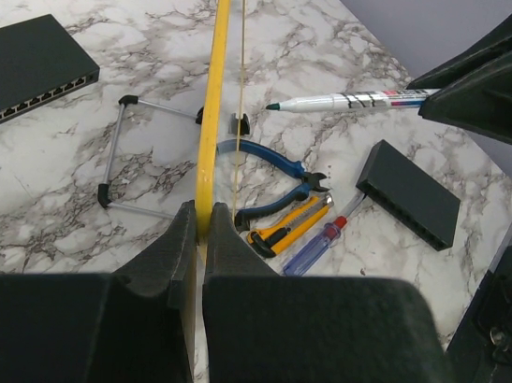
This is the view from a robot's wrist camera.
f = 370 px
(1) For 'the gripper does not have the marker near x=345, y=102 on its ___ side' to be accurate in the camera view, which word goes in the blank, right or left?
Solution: left
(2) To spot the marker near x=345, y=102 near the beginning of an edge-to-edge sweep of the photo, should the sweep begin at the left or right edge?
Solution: right
